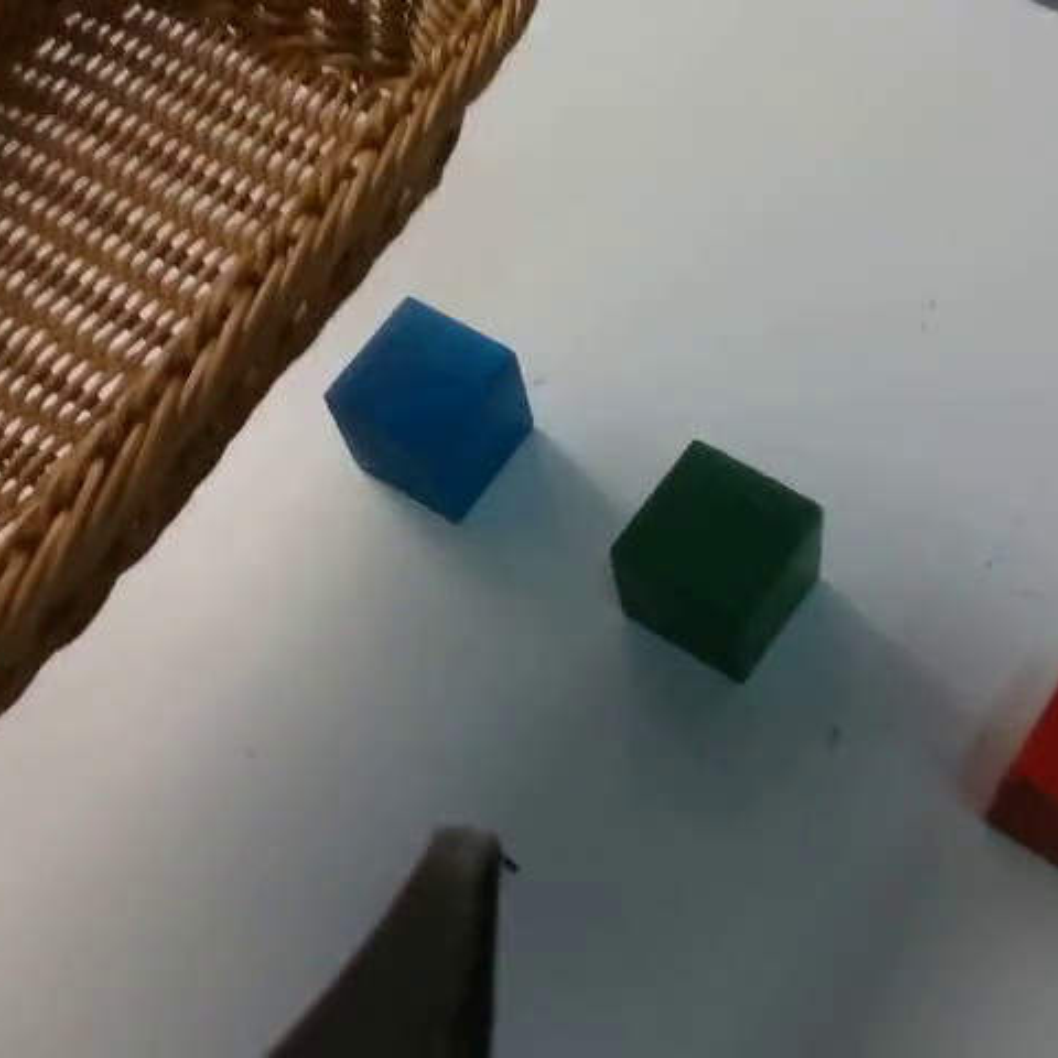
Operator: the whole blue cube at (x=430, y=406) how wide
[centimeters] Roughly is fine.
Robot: about 7 centimeters
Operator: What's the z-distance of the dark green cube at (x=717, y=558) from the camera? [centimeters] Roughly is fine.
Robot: about 40 centimeters
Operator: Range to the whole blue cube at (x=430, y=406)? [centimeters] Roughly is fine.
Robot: about 44 centimeters
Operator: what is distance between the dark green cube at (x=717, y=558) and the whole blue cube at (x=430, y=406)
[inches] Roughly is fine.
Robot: about 4 inches
